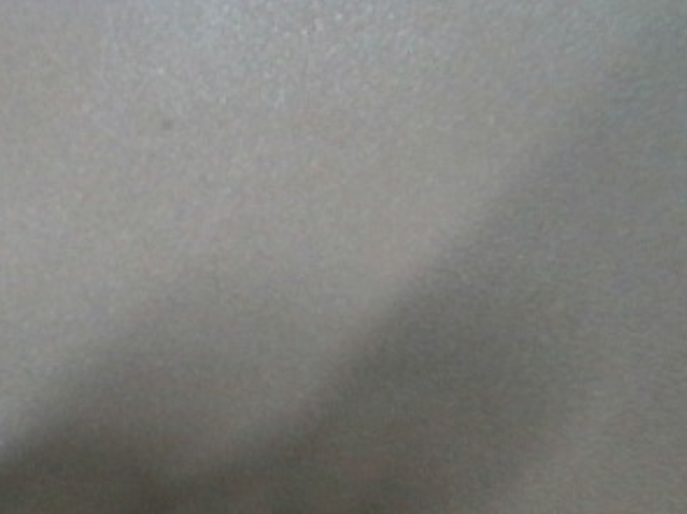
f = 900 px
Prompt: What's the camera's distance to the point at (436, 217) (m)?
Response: about 0.139 m

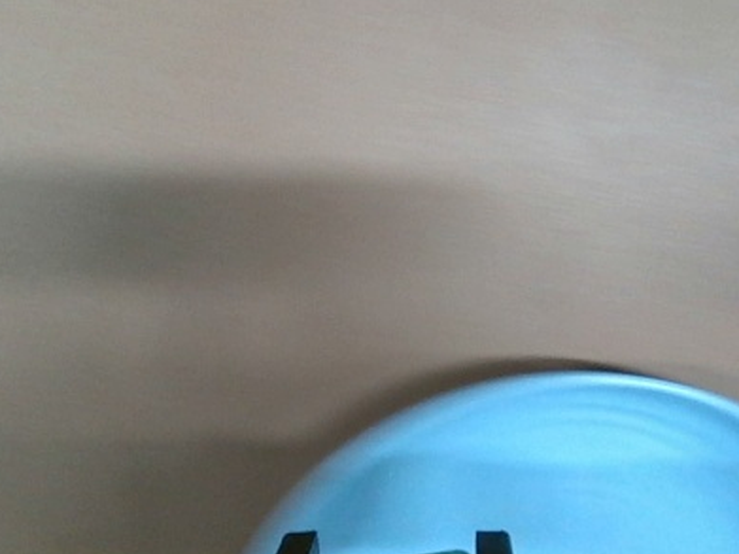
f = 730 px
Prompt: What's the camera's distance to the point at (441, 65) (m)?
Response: about 0.200 m

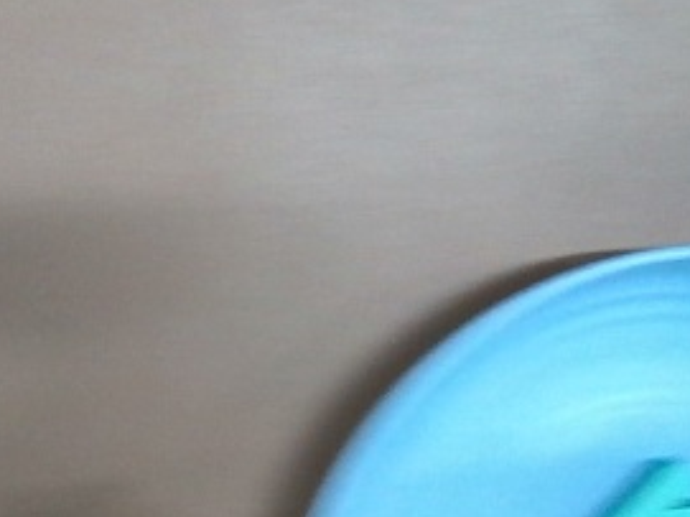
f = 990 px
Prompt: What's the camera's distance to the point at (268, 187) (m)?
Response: about 0.237 m

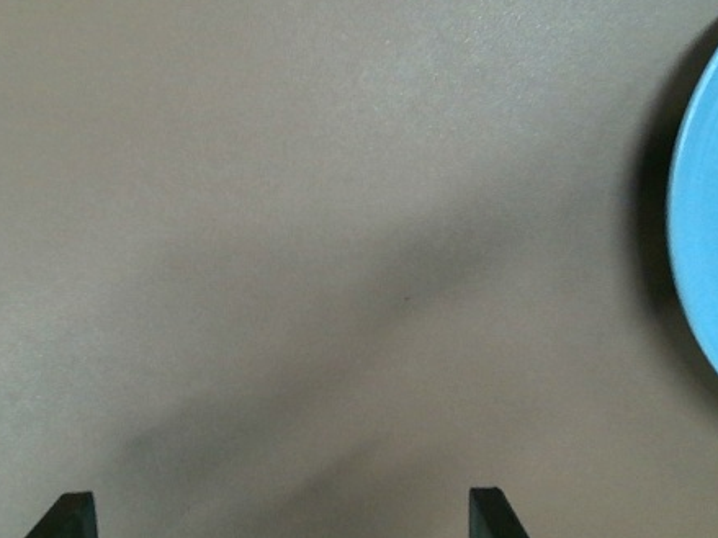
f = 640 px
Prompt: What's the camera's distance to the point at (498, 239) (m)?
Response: about 0.246 m

